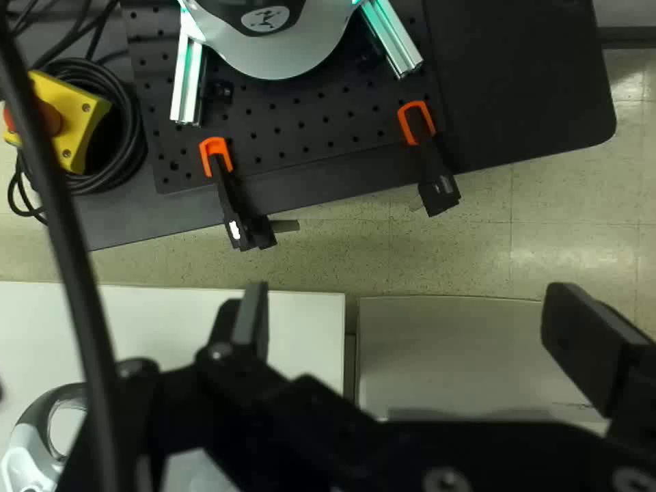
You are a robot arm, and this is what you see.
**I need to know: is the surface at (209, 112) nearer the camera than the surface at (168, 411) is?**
no

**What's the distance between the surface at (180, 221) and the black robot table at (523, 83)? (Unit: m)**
0.391

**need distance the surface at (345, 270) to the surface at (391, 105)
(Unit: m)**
0.888

